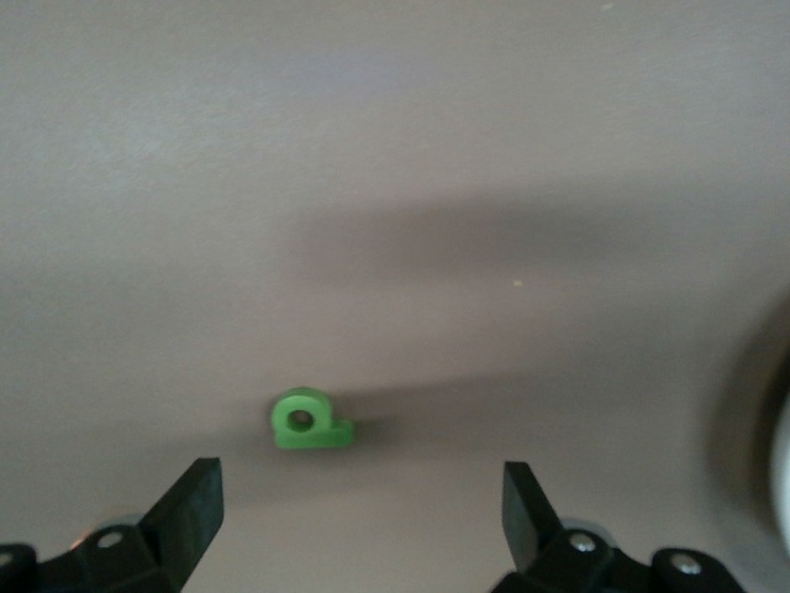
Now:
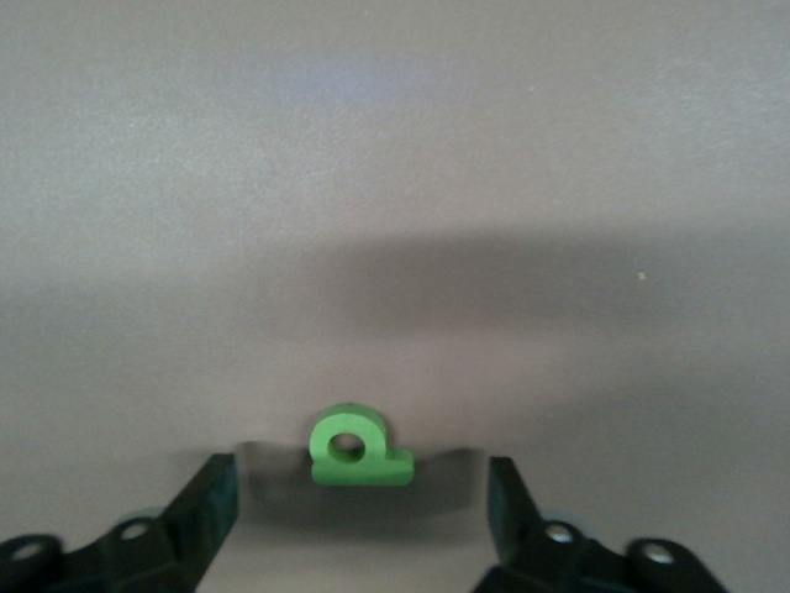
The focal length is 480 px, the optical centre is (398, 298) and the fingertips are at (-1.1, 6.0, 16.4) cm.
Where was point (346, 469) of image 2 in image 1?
[300, 437]
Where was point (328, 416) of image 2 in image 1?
[286, 398]
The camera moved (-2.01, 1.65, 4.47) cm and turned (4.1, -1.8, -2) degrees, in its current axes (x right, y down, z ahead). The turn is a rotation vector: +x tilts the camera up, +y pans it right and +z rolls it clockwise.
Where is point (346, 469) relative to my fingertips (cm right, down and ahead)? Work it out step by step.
In image 1: (300, 437)
Lens distortion: small
Without the rotation = (300, 437) rotated by (-4.1, 1.8, 2) degrees = (308, 471)
Disparity in x = 308 - 346 = -38 px
Pixels from centre = 308 - 398 = -90 px
Depth = (focal length * move right - pixels from centre * move ahead) / disparity = (480 * (-2.01) - (-90) * 4.47) / (-38) = (-964.8 - (-402.3)) / (-38) = -562.5 / (-38) = 14.8 cm
Right of the camera = (x - centre x) * depth / focal length = (346 - 398) * 14.8 / 480 = -1.6 cm
Down from the camera = (y - centre y) * depth / focal length = (469 - 298) * 14.8 / 480 = 5.3 cm
From the fingertips = (right, down, depth) - fingertips = (-1.6, 5.3, 14.8) - (-1.1, 6.0, 16.4) = (-0.5, -0.7, -1.6) cm
Between the fingers? yes
